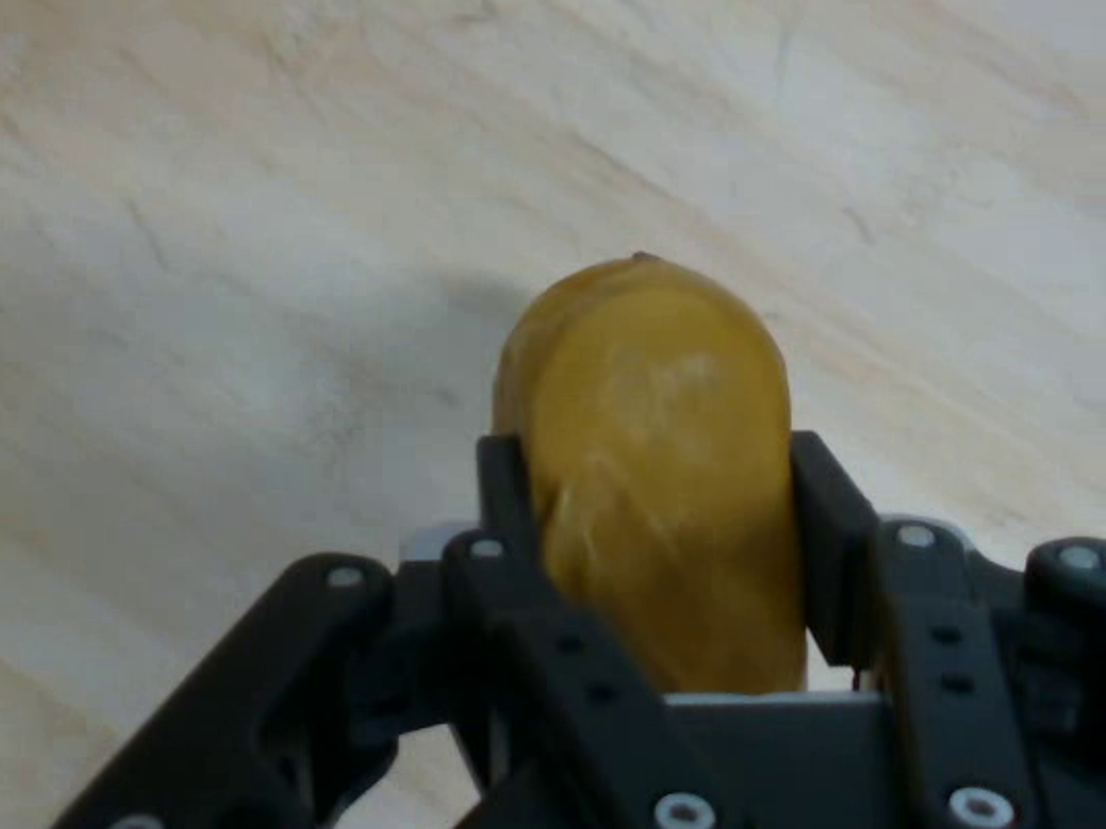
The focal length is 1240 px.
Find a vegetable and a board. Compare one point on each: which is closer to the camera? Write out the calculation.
Vegetable: pixel (654, 465), depth: about 17.1 cm
Board: pixel (202, 280), depth: about 28.1 cm
Depths: 17.1 < 28.1
Closer: vegetable
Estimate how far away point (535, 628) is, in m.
0.122
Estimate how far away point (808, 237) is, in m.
0.286
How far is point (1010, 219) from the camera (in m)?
0.288
